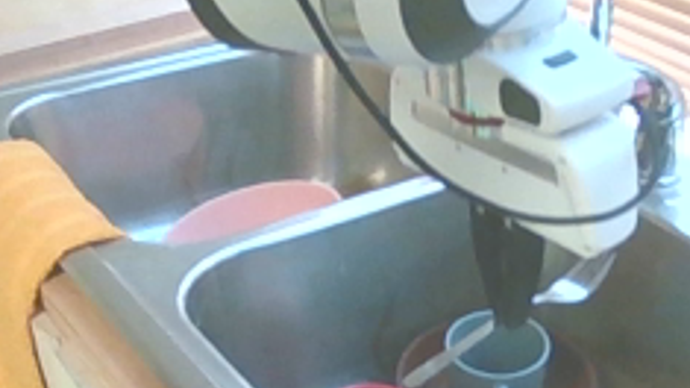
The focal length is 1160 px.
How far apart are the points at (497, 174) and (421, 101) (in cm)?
8.2
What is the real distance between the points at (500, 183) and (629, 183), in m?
0.089
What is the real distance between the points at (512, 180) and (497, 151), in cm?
2.1
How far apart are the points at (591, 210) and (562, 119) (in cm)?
5.6
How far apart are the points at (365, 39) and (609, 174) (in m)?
0.164
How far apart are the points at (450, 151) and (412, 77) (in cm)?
5.3
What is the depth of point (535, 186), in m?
0.686
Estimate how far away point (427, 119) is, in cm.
75.7
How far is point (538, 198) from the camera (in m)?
0.689
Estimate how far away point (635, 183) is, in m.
0.663
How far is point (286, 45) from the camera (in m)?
0.607
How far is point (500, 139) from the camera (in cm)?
69.9
